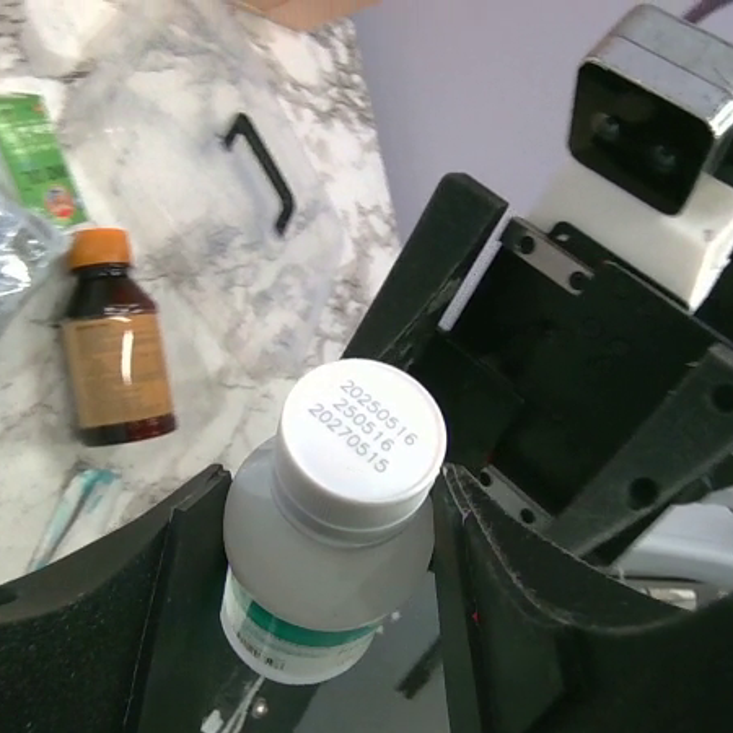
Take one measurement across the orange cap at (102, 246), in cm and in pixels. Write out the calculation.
Real span ≈ 2.6 cm
Edge pixels: (70, 250), (130, 243)
Span in pixels = sqrt((130 - 70)^2 + (250 - 243)^2) = 60 px
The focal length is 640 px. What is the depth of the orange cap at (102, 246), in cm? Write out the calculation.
Depth = focal length * real span / span in pixels = 640 * 2.6 / 60 = 27.7 cm
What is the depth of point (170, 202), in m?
0.379
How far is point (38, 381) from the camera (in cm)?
29.1
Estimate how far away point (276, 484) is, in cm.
11.1
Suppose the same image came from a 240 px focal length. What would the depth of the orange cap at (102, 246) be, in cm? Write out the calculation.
Depth = focal length * real span / span in pixels = 240 * 2.6 / 60 = 10.4 cm
